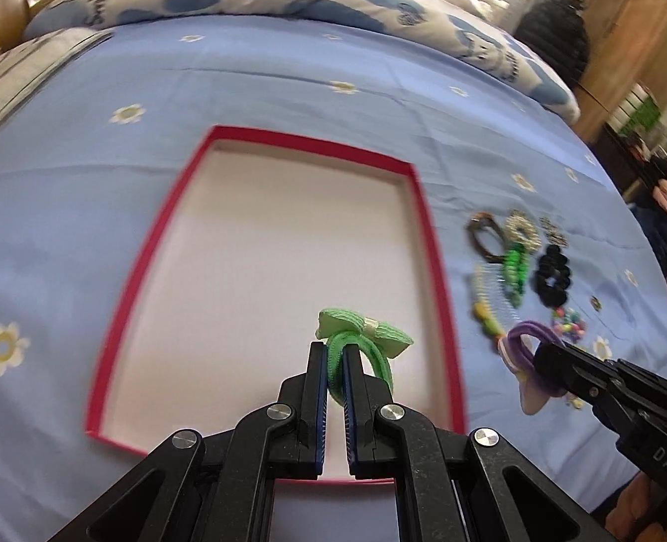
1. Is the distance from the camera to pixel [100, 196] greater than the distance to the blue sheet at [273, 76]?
nope
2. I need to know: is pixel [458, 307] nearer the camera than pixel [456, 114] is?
yep
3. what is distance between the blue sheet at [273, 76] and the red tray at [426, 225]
Roughly 0.342 metres.
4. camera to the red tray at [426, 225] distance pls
About 0.261 metres from the camera.
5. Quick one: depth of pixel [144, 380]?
It's about 0.151 metres away.
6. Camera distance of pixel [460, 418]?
Estimated at 0.163 metres.
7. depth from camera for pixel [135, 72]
Close to 0.340 metres.
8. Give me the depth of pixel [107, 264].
That's 0.186 metres.
